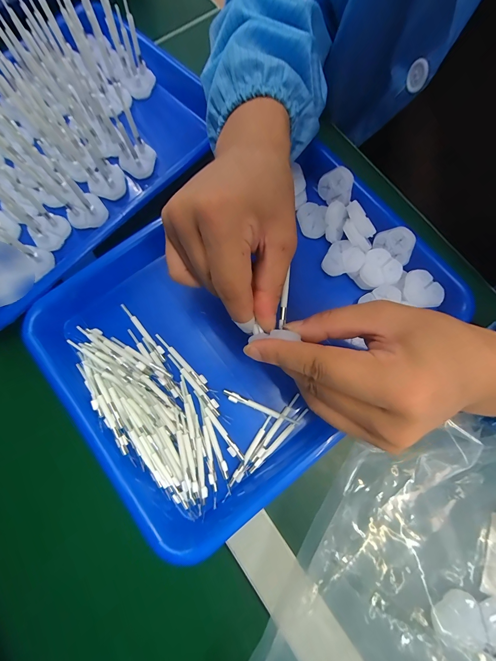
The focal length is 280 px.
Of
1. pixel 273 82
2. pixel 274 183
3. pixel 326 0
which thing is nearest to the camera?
pixel 274 183

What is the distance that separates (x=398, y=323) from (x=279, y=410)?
12.6cm

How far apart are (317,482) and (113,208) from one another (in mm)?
333

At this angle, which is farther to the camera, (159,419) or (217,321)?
(217,321)

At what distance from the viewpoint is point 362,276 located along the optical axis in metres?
0.26

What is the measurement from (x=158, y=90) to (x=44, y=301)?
0.28 metres

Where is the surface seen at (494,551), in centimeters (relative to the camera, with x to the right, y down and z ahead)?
(19.5, 17.5, 22.3)

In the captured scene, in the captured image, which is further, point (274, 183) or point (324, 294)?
point (324, 294)

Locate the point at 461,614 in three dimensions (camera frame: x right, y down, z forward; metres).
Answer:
(0.164, 0.218, 0.217)

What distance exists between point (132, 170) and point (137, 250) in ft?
0.33

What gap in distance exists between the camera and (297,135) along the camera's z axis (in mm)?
237

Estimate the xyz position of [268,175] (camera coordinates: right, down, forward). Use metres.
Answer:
(0.013, -0.096, 0.173)

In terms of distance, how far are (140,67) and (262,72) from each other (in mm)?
202

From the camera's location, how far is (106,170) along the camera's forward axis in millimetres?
284

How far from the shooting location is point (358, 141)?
31.5 centimetres

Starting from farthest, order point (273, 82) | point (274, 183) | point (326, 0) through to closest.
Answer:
point (326, 0)
point (273, 82)
point (274, 183)

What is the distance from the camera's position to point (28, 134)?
0.31 metres

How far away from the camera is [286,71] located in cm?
20.3

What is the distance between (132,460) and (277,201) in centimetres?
22.5

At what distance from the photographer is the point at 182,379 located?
0.25 metres

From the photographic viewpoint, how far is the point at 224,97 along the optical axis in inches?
8.51

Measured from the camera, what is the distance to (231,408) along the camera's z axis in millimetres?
248
